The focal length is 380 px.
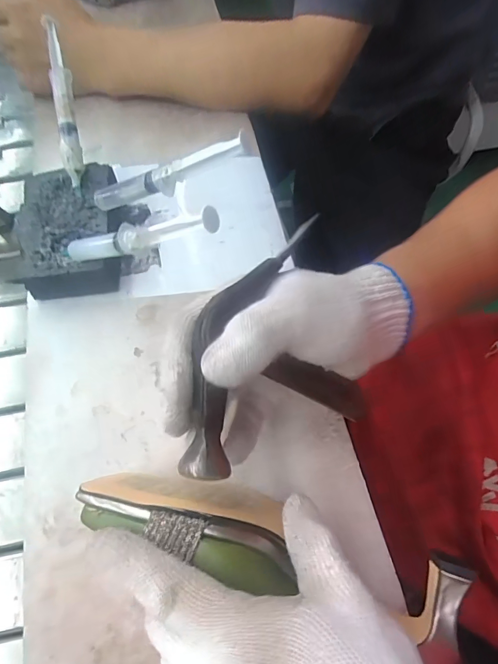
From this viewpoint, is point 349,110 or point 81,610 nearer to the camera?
point 81,610

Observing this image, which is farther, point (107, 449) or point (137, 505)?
point (107, 449)

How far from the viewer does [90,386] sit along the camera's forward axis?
0.313m

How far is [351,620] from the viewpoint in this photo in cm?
15.1

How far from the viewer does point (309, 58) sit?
1.490ft

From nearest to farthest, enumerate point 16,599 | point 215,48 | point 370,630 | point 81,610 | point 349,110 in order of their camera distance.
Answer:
point 370,630, point 81,610, point 16,599, point 215,48, point 349,110

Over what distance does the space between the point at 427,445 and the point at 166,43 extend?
0.522 m

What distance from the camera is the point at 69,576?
24.1 centimetres

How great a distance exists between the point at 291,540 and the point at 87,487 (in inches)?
4.64

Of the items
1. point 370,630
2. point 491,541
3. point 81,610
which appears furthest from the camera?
point 491,541

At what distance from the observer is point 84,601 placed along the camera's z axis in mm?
233

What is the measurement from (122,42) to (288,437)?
46.3 centimetres

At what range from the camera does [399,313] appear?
247mm

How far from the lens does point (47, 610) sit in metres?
0.231

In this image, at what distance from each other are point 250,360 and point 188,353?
0.044 meters

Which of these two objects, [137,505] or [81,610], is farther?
[81,610]

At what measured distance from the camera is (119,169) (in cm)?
44.7

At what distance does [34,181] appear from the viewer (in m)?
0.384

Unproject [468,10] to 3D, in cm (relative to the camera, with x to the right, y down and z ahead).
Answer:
(31.4, -44.7, 61.4)

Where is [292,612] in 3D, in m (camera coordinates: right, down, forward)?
(0.019, 0.124, 0.152)

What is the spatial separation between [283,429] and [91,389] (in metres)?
0.162

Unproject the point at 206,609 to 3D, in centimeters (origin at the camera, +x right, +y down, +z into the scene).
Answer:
(-1.9, 12.1, 15.0)

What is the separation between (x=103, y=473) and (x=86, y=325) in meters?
0.136
